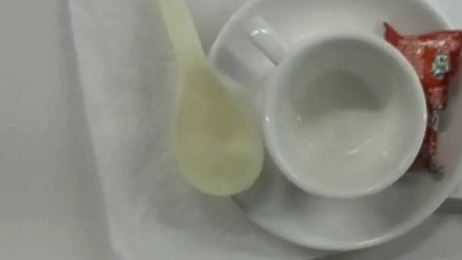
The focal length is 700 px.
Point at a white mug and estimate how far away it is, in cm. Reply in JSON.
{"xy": [342, 95], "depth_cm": 31.4}
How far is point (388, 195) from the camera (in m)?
0.32
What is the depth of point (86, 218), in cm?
32.9
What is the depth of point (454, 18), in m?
0.31
